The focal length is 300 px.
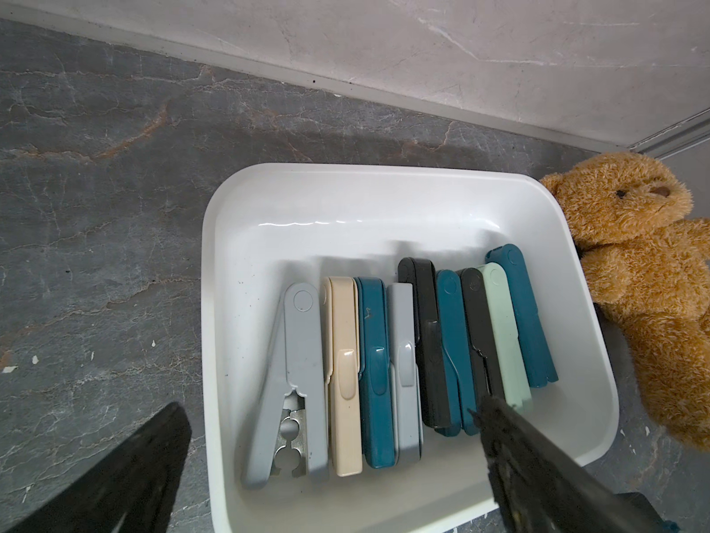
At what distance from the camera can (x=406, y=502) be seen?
224 mm

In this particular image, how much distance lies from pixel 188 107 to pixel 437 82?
30.1 cm

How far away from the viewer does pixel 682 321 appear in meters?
0.348

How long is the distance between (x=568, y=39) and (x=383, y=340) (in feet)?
1.256

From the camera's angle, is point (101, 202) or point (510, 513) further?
point (101, 202)

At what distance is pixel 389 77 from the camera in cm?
37.2

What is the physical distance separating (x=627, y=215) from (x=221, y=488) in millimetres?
459

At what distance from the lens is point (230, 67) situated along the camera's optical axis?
0.297 meters

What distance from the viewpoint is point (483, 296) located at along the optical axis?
0.313 metres

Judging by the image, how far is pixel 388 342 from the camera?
260mm

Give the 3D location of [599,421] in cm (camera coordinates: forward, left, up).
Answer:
(28.2, -21.3, -12.7)

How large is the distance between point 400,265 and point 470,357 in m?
0.104

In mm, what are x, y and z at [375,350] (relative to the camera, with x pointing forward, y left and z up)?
(252, -16, -64)

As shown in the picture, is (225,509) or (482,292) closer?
(225,509)

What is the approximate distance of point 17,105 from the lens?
220mm

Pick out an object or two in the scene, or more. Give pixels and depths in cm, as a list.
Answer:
- white storage box [233,207]: 21.4 cm
- brown teddy bear [647,277]: 36.1 cm

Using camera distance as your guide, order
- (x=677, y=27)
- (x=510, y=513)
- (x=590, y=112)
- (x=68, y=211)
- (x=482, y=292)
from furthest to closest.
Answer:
(x=590, y=112) → (x=677, y=27) → (x=482, y=292) → (x=68, y=211) → (x=510, y=513)

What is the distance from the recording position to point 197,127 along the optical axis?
271 mm
